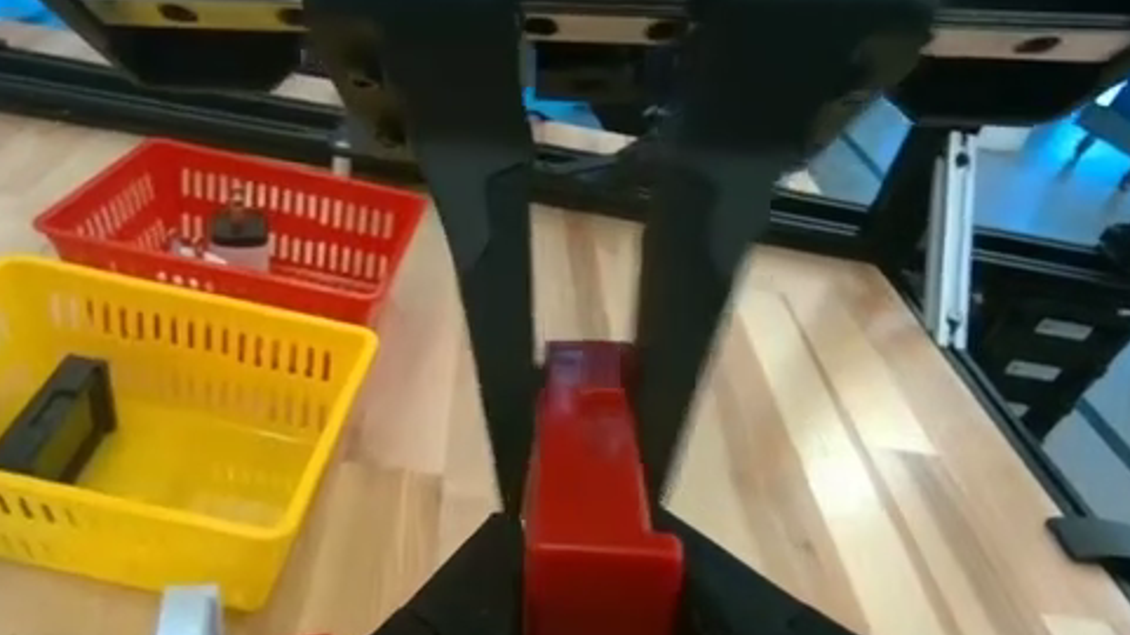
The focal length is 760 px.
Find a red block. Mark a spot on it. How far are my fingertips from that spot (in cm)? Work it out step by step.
Where the fingertips would meet: pixel (583, 537), depth ≈ 11.0 cm
Red block: pixel (604, 570), depth ≈ 7.8 cm
Forward = object depth − fingertip depth = 7.8 − 11.0 = -3.2 cm
Right of the fingertips ≈ -0.1 cm
Down from the fingertips ≈ -0.2 cm
Total distance = √(forward² + right² + down²) = √((-3.2)² + (-0.1)² + (-0.2)²) = 3.2 cm
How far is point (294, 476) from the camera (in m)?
0.311
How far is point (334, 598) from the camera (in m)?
0.272
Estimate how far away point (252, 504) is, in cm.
29.6
